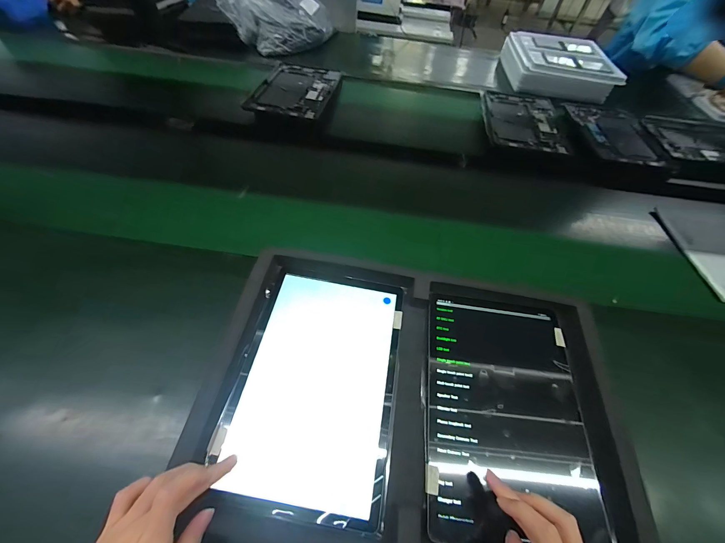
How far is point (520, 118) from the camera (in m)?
0.71
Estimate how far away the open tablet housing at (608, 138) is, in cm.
69.6
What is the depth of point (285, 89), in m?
0.71
